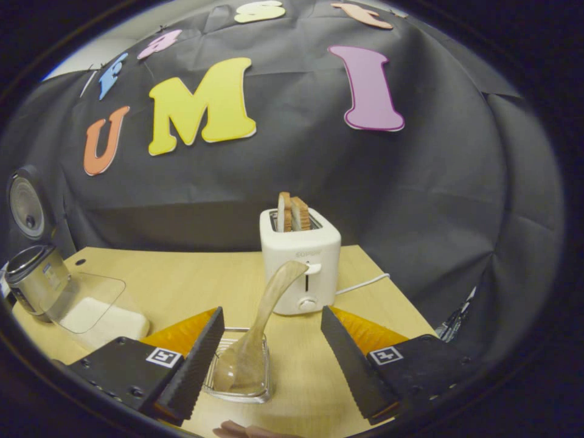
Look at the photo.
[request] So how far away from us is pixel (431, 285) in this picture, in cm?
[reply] 46.9
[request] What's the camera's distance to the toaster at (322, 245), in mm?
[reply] 265
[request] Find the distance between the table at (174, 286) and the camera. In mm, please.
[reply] 377
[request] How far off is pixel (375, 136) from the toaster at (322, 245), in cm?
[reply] 32.9
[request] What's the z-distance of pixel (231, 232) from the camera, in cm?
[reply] 53.8
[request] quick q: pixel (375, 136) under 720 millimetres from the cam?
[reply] Yes.
